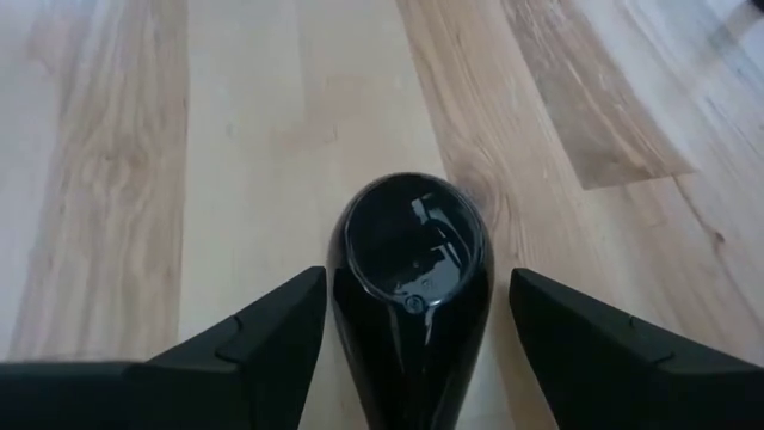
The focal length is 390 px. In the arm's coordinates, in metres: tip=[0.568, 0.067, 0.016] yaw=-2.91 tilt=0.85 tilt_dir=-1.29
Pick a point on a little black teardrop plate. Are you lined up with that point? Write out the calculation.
Little black teardrop plate: at (412, 269)
Spot straight below the gripper: (420, 281)
Gap right in the picture ≈ -0.002 m
Gap up in the picture ≈ -0.001 m
Picture right, in the arm's axes = (cos(yaw), sin(yaw)) = (cos(-2.91), sin(-2.91)) = (-0.973, -0.230)
Picture up, in the arm's axes = (-sin(yaw), cos(yaw)) = (0.230, -0.973)
Move = gap right × picture right + gap up × picture up = -0.002 × (-0.973, -0.230) + (-0.001) × (0.230, -0.973) = (0.002, 0.001) m
Target = tip + move = (0.568, 0.067) + (0.002, 0.001) = (0.570, 0.068) m
Distance to move = √(0.002² + 0.001²) = 0.002 m
Lined up (within 0.02 m)? 0.002 < 0.02, so yes
